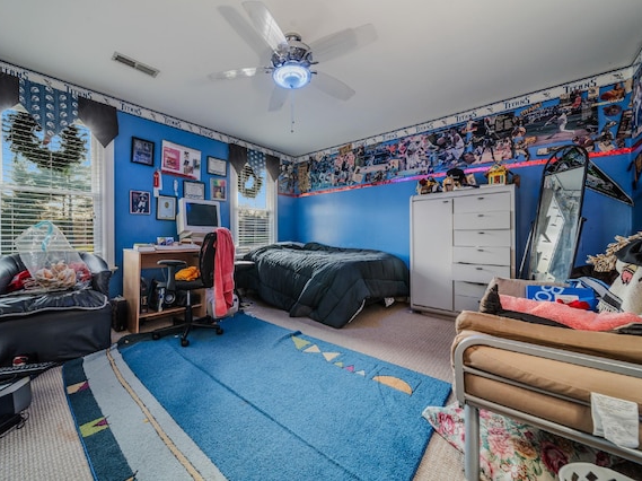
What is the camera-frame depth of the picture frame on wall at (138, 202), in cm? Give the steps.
Opposite edges: (139, 190), (139, 214)
Real size across the line of sight ~ 29.0 cm
Size in pixels = 214 - 190 = 24 px
Focal length ~ 270 px
Depth = focal length * real size / size in pixels = 270 * 29.0 / 24 = 326.2 cm
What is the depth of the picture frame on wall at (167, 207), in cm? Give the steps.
Opposite edges: (166, 195), (166, 220)
Real size across the line of sight ~ 31.6 cm
Size in pixels = 220 - 195 = 25 px
Depth = focal length * real size / size in pixels = 270 * 31.6 / 25 = 341.3 cm
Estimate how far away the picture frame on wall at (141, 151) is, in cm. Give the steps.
Opposite edges: (142, 138), (142, 165)
Real size across the line of sight ~ 31.3 cm
Size in pixels = 165 - 138 = 27 px
Depth = focal length * real size / size in pixels = 270 * 31.3 / 27 = 313.0 cm
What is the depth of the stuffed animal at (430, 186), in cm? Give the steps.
Opposite edges: (416, 186), (440, 186)
Real size across the line of sight ~ 29.4 cm
Size in pixels = 440 - 416 = 24 px
Depth = focal length * real size / size in pixels = 270 * 29.4 / 24 = 330.8 cm
